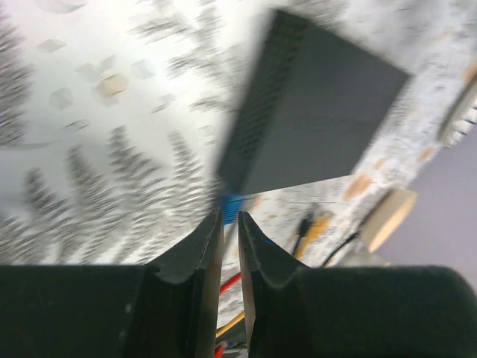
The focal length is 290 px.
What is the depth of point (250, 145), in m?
0.164
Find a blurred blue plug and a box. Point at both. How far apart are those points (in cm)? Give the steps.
Blurred blue plug: at (235, 203), depth ≈ 21.7 cm
Box: at (320, 119), depth ≈ 18.3 cm
Gap in the image plane ≈ 7.6 cm
Depth gap = 21.7 − 18.3 = 3.4 cm
Total distance = √(gap in the image plane² + depth gap²) = √(7.6² + 3.4²) = 8.3 cm
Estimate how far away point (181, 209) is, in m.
0.186
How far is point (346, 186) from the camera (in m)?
0.373
